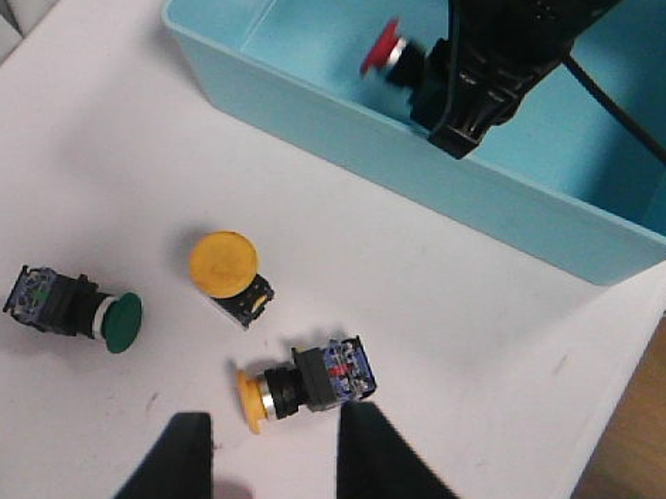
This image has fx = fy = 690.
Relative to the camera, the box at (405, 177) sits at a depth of 43.5 centimetres.
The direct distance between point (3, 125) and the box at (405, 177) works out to 30.0 centimetres.
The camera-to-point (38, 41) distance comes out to 52.3 centimetres.
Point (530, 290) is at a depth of 44.7 centimetres.
